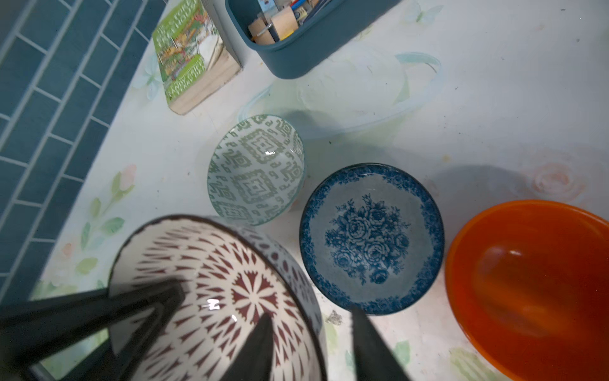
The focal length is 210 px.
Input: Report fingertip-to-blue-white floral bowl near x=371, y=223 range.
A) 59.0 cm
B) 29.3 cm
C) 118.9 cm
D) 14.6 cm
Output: D)
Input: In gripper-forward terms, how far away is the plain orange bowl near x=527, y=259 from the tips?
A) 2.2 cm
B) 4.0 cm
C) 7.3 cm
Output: C)
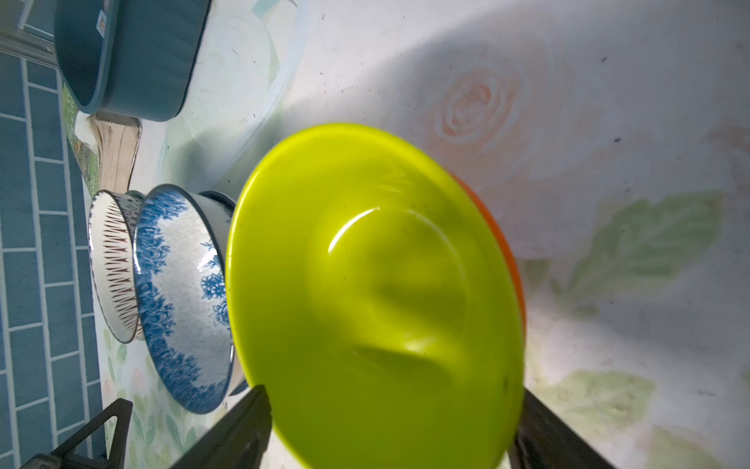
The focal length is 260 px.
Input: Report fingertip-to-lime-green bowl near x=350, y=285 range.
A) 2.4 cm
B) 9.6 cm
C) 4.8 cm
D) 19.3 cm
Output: C)
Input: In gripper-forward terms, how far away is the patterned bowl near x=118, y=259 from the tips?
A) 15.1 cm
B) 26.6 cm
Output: A)
